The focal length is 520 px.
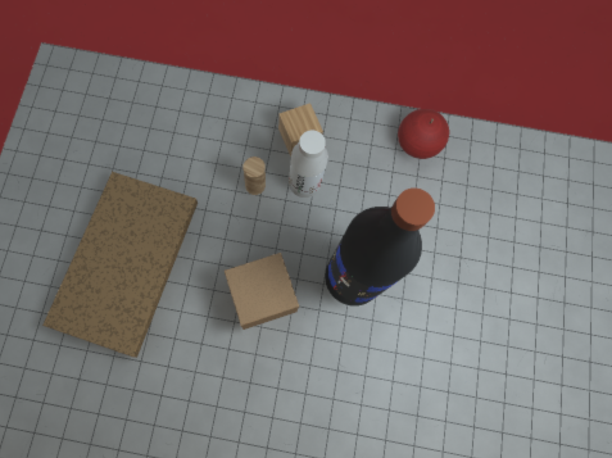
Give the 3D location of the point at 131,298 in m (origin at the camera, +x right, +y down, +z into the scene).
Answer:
(-0.221, 0.088, 0.643)

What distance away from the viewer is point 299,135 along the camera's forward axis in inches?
27.28

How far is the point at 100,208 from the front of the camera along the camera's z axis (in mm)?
672

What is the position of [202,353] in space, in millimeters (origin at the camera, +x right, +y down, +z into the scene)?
(-132, 158, 651)

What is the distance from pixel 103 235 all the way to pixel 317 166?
0.962 feet

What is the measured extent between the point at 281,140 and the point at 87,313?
349 mm

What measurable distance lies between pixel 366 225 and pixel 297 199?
24.5 cm

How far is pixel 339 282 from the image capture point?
602 mm

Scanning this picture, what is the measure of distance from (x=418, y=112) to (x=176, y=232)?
0.36 m

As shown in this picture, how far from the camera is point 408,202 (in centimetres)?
40.4

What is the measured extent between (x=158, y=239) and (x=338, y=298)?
245 mm

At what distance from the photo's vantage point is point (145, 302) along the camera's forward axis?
0.64 m

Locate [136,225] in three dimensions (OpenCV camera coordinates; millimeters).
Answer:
(-223, -5, 669)

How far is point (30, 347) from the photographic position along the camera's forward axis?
2.091 feet

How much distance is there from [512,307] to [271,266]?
1.066ft

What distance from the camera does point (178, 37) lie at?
1549mm

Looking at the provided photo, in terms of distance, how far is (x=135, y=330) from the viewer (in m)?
0.63

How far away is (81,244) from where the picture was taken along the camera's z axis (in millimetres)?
657
